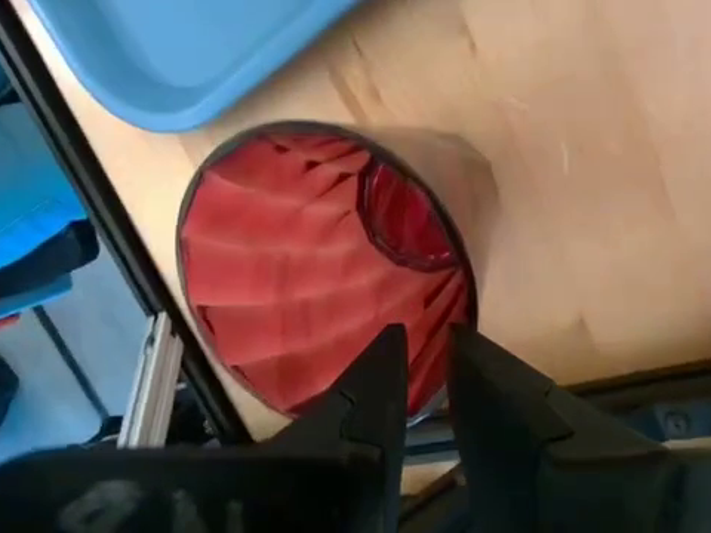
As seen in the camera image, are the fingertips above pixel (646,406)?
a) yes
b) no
a
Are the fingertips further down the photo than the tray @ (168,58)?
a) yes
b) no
a
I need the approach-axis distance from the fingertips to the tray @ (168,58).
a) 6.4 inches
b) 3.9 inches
a
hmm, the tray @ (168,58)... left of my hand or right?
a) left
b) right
a
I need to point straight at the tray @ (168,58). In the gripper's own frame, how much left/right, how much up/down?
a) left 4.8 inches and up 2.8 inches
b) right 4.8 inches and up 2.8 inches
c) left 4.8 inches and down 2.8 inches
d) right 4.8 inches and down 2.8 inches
a
